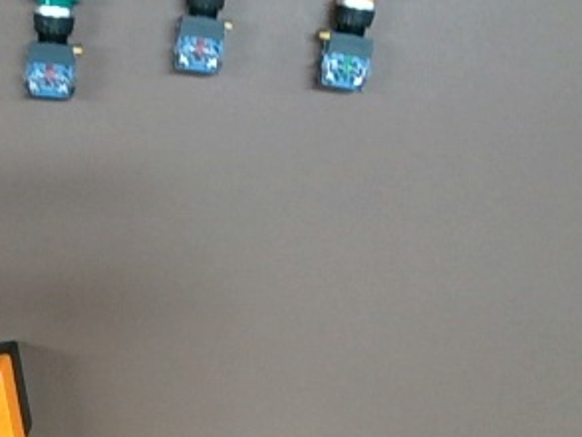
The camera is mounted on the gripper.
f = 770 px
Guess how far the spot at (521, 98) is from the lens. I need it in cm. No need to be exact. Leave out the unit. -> 62
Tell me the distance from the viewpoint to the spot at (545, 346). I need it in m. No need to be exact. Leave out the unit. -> 0.67
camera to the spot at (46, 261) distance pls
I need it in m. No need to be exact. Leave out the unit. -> 0.59
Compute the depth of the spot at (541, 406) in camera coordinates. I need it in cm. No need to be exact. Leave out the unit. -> 68
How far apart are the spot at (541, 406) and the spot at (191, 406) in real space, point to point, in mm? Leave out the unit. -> 296
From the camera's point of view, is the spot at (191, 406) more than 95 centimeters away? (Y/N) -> N
